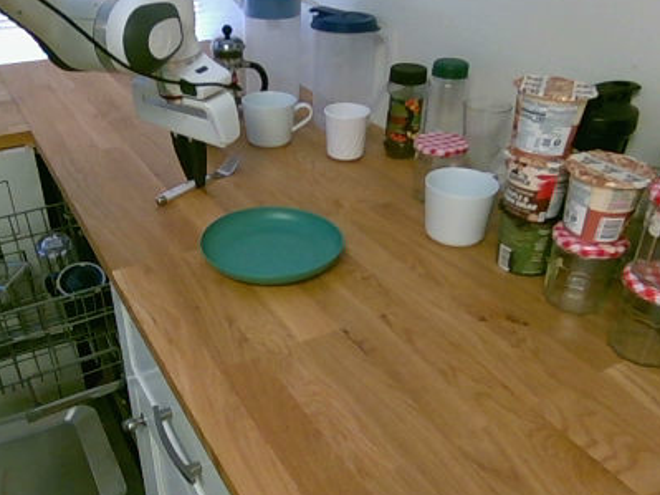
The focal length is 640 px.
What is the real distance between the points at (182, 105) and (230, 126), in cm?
8.5
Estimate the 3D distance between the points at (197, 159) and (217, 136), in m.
0.090
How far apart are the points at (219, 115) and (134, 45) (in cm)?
16.2
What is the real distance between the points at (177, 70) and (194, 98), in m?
0.044
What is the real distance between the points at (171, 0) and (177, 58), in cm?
7.9
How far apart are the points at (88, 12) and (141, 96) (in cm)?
21.0
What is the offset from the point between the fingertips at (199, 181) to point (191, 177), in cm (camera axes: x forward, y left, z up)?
-0.9, 1.2, 0.4
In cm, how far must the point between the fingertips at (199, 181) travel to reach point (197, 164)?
4.9
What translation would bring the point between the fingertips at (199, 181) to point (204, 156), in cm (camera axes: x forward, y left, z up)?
-4.4, -1.4, 3.3
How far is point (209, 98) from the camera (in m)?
0.907
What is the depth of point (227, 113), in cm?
92.3
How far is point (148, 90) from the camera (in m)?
0.987
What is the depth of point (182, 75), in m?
0.898
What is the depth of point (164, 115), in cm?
99.5
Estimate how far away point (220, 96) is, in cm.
91.5
